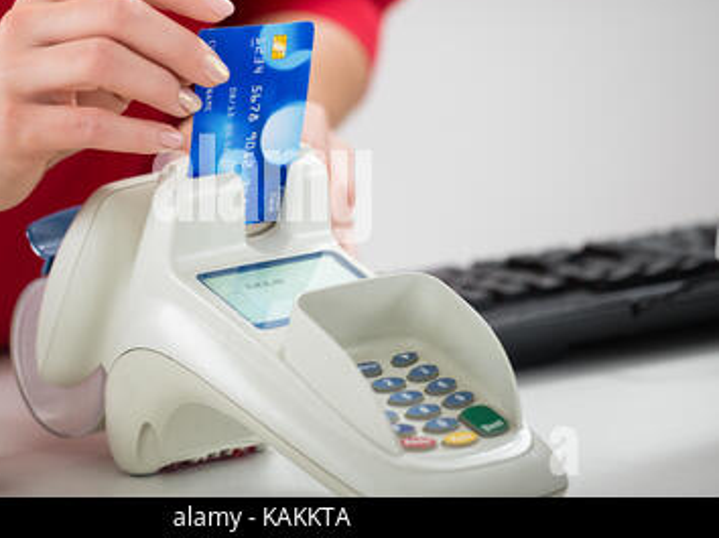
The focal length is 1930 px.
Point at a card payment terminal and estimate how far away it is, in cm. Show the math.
Location: (269, 348)
Endpoints: (33, 283), (565, 482)
Apparent span = sqrt((565 - 33)^2 + (482 - 283)^2) = 568 px
Actual span: about 22.6 cm
Depth = focal length * actual span / apparent span = 1930 * 22.6 / 568 = 76.8 cm
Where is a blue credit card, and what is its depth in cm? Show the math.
Location: (254, 110)
Endpoints: (246, 222), (267, 25)
Apparent span = sqrt((267 - 246)^2 + (222 - 25)^2) = 198 px
Actual span: about 7.9 cm
Depth = focal length * actual span / apparent span = 1930 * 7.9 / 198 = 77.0 cm
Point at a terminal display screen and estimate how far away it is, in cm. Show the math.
Location: (277, 285)
Endpoints: (220, 297), (356, 269)
Apparent span = sqrt((356 - 220)^2 + (297 - 269)^2) = 139 px
Actual span: about 5.7 cm
Depth = focal length * actual span / apparent span = 1930 * 5.7 / 139 = 79.1 cm
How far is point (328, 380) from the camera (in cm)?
72.8
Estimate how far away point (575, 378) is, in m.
0.919
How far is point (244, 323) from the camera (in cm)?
75.3
